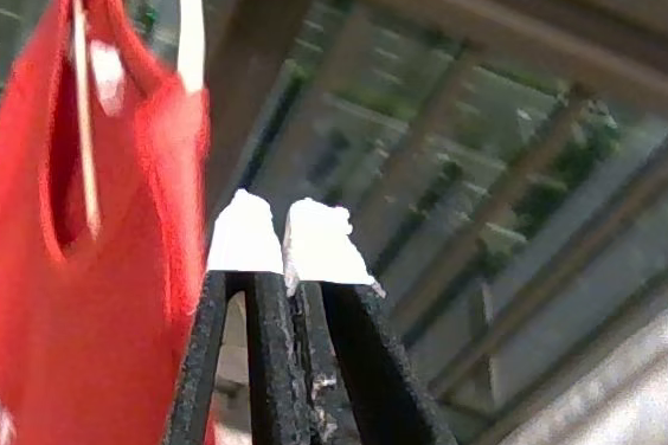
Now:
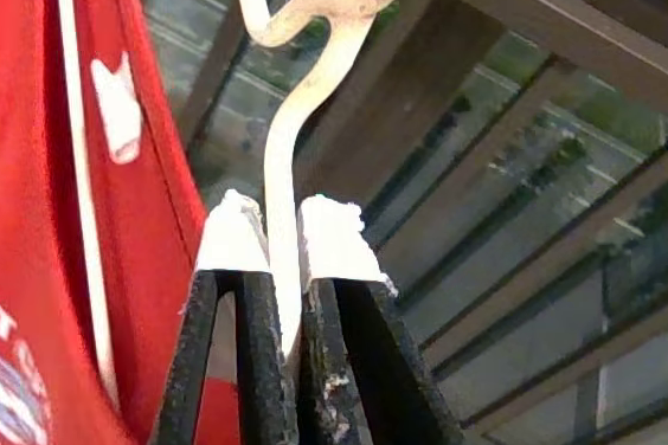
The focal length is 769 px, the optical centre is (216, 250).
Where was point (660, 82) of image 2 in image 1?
[439, 3]
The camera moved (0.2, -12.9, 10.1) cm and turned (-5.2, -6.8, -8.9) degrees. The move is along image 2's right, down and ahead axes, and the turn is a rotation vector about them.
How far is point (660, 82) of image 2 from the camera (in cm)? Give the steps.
Same point in image 1: (439, 3)
Lens distortion: small
Corrected for the turn = (439, 3) rotated by (5.2, 6.8, 8.9) degrees = (596, -42)
Shift in y = -42 - 82 = -124 px
Pixels from centre = -42 - 250 = -292 px
Depth = (focal length · move down - pixels from centre · move ahead) / shift = (769 · (-12.9) - (-292) · 10.1) / (-124) = (-9920.1 - (-2949.2)) / (-124) = -6970.9 / (-124) = 56.2 cm
